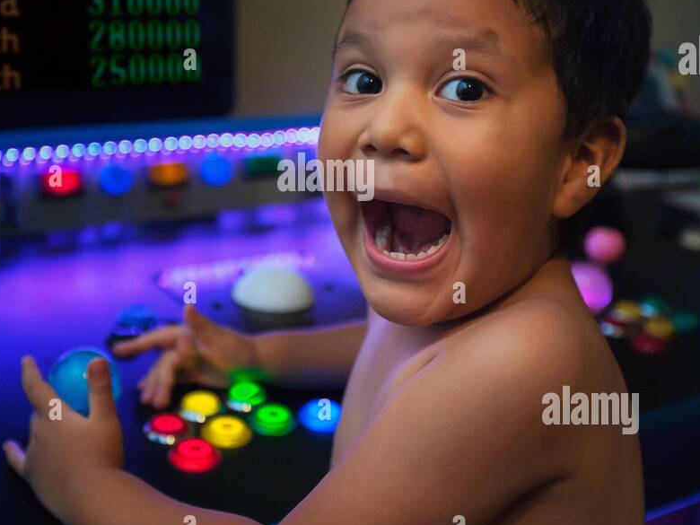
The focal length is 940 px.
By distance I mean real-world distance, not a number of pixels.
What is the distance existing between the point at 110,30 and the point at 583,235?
27.0 inches

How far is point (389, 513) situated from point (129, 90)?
864mm

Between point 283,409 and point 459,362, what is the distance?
0.87 ft

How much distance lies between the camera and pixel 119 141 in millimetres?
1251

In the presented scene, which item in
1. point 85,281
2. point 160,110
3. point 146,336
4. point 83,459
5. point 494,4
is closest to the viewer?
point 494,4

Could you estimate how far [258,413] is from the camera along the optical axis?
795 mm

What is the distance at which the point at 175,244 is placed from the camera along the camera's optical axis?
1.23 meters

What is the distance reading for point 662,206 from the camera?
1.48m

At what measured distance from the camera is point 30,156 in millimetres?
1213

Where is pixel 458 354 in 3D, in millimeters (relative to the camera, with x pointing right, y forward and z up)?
(65, 572, -56)

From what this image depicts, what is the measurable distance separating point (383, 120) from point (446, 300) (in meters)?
0.12

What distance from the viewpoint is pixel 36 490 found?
68 cm

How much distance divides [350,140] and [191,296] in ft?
1.67

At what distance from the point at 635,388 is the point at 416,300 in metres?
0.37

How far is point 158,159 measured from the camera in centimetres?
129

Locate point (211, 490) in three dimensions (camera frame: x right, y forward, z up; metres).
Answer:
(-0.10, 0.69, -0.17)

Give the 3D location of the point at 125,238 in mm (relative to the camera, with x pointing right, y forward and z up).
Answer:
(-300, 1243, 32)

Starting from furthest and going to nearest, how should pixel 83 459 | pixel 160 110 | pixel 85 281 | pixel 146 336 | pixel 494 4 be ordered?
pixel 160 110
pixel 85 281
pixel 146 336
pixel 83 459
pixel 494 4

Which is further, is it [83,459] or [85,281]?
[85,281]

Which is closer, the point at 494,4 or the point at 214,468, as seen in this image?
the point at 494,4

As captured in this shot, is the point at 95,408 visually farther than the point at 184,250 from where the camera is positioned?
No

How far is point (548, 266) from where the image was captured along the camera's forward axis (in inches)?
25.1

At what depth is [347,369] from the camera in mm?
849
